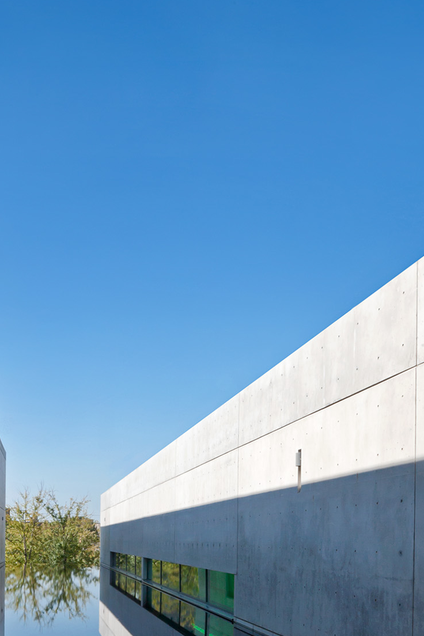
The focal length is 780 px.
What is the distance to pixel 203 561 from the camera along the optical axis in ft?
59.4

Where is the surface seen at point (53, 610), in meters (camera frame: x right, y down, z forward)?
(-4.57, 8.43, 21.50)

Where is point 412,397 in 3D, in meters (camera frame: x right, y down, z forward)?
(2.00, 0.82, 8.02)

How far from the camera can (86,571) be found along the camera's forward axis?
1747 inches

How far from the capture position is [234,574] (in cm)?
1489

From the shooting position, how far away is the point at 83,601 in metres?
25.5

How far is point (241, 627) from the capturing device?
14086mm

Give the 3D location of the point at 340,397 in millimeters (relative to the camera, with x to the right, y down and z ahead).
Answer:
(1626, 1032, 10090)

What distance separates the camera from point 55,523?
46.5m

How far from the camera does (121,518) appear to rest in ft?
122

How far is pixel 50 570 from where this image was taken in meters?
41.1

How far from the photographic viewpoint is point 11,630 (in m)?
16.8
